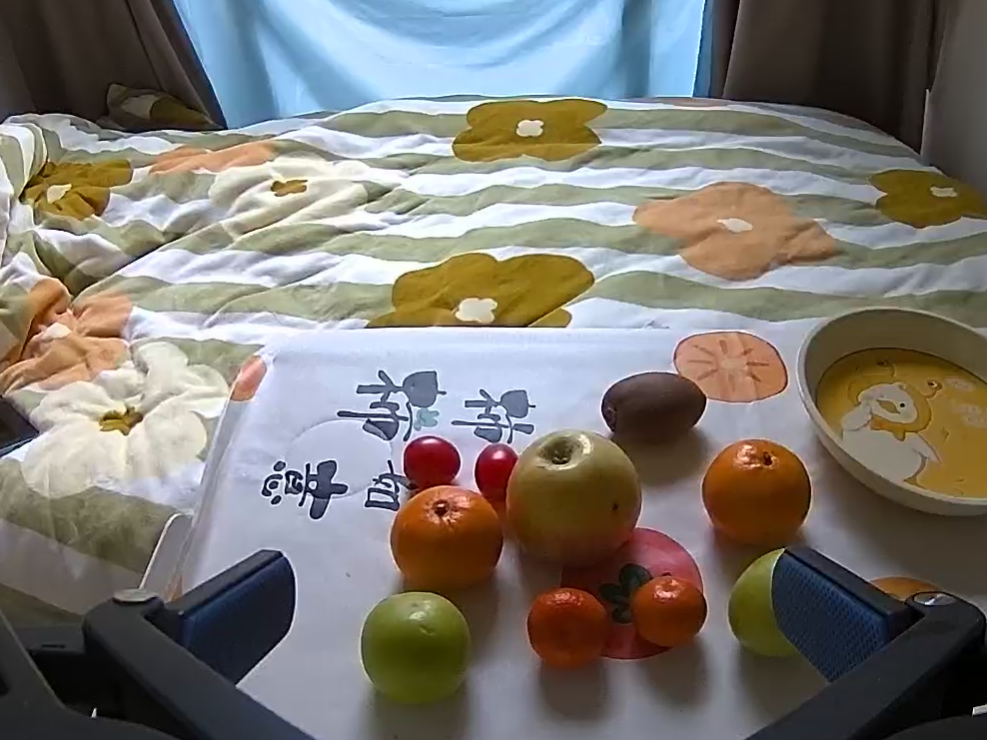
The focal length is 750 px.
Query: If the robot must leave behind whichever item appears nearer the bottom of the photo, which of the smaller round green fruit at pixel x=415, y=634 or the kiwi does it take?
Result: The kiwi
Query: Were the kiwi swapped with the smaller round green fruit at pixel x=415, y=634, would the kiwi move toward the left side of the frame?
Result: Yes
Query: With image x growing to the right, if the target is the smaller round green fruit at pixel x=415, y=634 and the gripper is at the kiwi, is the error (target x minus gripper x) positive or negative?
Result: Negative
